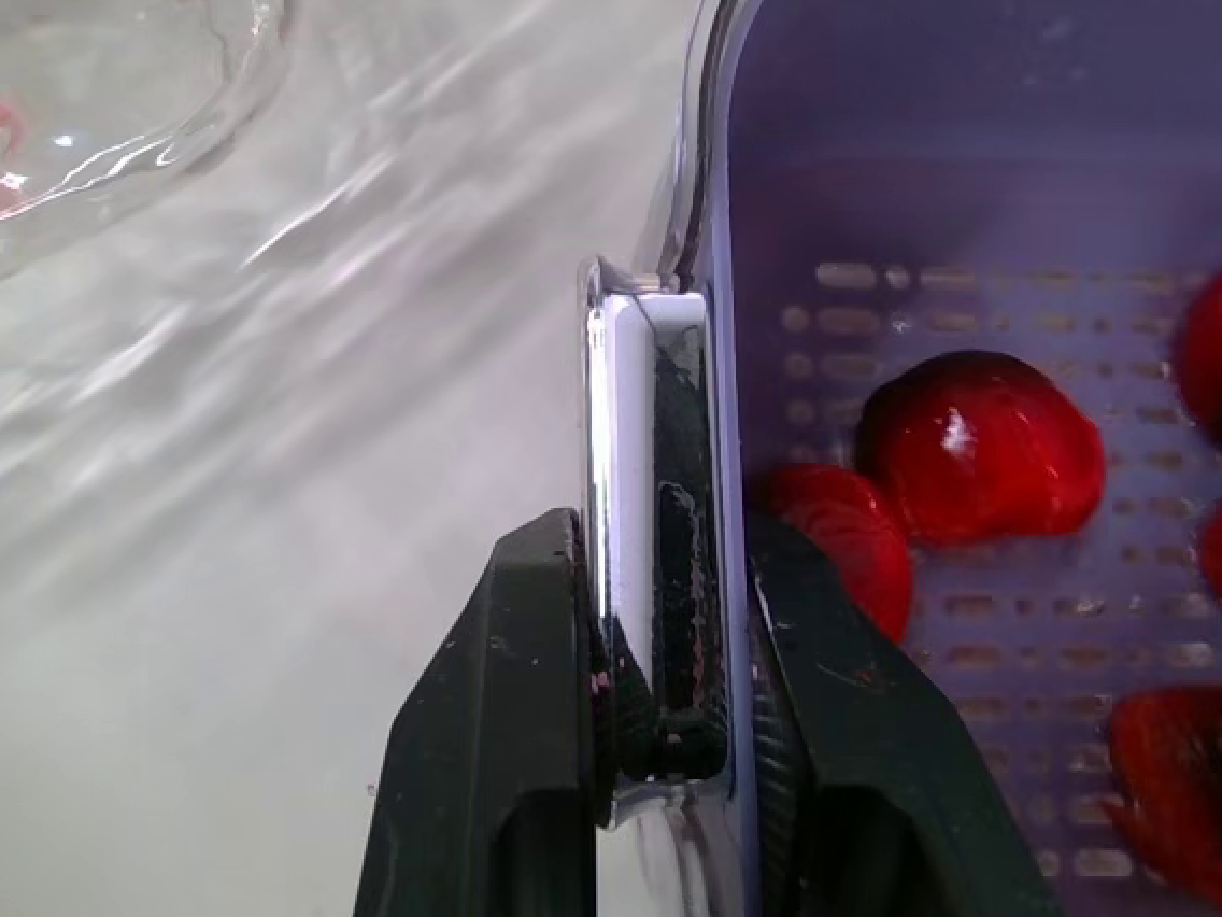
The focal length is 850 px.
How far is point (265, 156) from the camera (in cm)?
14.6
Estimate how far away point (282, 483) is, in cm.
14.3
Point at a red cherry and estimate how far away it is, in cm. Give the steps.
Location: (979, 450)
Opposite edges: (856, 457), (1098, 435)
Size in pixels = sqrt((1098 - 856)^2 + (457 - 435)^2) = 243 px
Physical size: about 3.5 cm
Distance from the camera = focal length * physical size / size in pixels = 850 * 3.5 / 243 = 12.2 cm
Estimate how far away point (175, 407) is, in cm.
14.3
